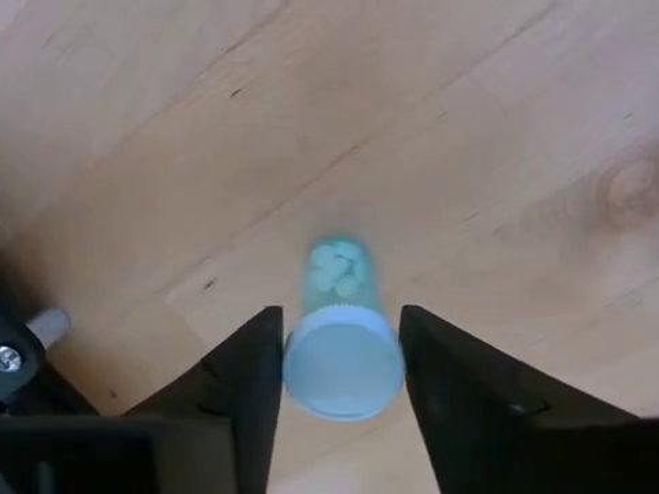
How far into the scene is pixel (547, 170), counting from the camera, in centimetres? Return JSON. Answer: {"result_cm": 14.5}
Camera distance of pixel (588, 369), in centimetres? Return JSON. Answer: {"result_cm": 16.9}
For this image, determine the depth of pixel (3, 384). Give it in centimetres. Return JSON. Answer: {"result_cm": 14.2}
